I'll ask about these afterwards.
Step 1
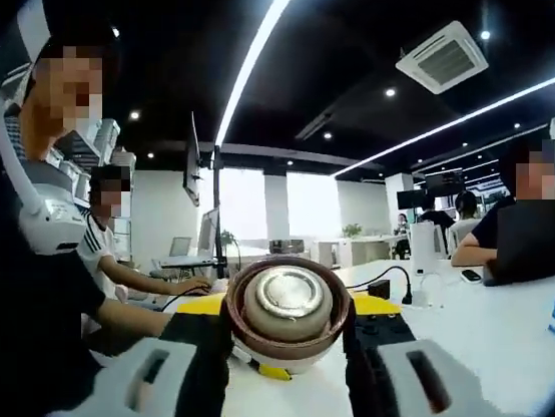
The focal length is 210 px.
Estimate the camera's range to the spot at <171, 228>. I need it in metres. 4.1
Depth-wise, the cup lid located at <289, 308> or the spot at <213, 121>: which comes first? cup lid located at <289, 308>
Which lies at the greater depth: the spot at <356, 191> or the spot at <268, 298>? spot at <356, 191>
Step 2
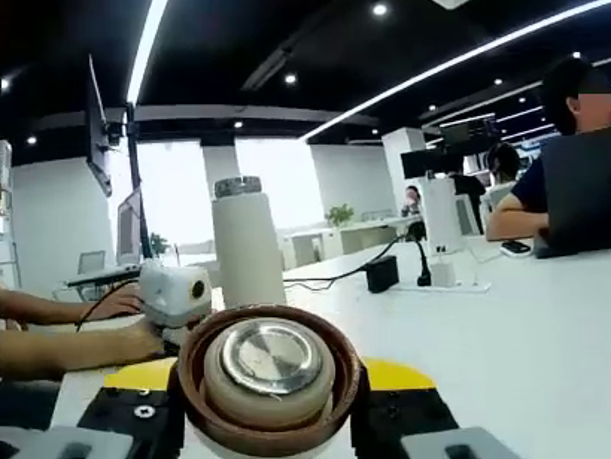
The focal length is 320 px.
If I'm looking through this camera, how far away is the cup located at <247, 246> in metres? 0.3
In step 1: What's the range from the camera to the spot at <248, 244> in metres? 4.7
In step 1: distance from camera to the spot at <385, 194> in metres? 6.0
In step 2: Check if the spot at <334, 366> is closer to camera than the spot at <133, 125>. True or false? true
